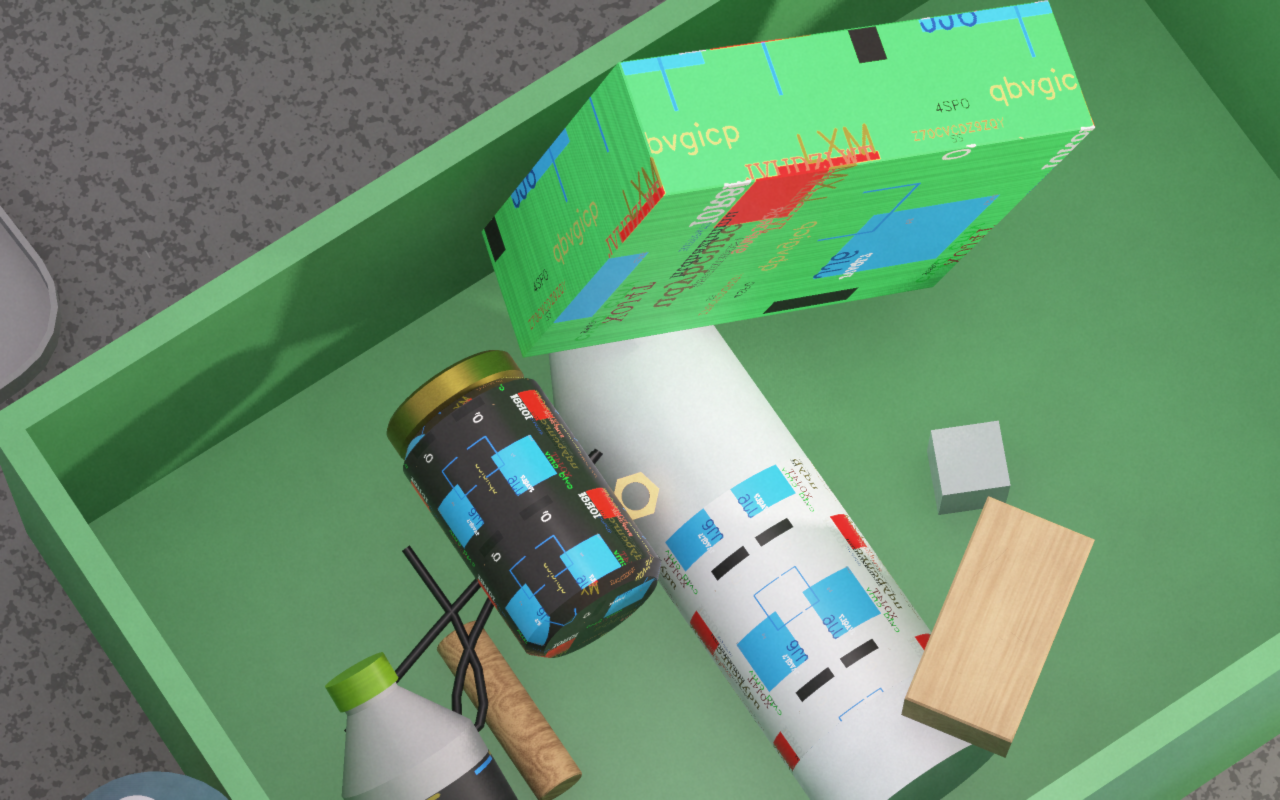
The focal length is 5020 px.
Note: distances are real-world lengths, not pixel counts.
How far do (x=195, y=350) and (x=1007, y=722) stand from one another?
393mm

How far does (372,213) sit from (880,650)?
29.6 centimetres

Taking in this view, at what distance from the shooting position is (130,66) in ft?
7.883

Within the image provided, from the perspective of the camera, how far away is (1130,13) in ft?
7.910

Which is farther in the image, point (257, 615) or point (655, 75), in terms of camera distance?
point (257, 615)

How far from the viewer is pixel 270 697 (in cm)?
230.4

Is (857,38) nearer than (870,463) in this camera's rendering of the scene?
Yes

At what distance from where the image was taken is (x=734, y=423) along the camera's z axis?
2258 millimetres

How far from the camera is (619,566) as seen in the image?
7.157ft

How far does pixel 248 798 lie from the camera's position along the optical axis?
83.38 inches

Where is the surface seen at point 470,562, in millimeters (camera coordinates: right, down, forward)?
(-75, 72, 2209)

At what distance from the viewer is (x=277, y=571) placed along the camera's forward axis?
2.322 meters

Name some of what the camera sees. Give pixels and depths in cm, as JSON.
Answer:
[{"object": "box", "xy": [783, 175], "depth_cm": 211.6}, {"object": "nut", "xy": [650, 488], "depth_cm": 224.3}]

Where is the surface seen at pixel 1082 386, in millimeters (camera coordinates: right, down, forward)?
(207, -6, 2352)

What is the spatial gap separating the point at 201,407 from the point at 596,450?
0.596ft

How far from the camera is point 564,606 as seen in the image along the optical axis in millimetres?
2177

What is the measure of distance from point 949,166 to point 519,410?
0.217m

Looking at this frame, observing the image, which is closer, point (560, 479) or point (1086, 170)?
point (560, 479)
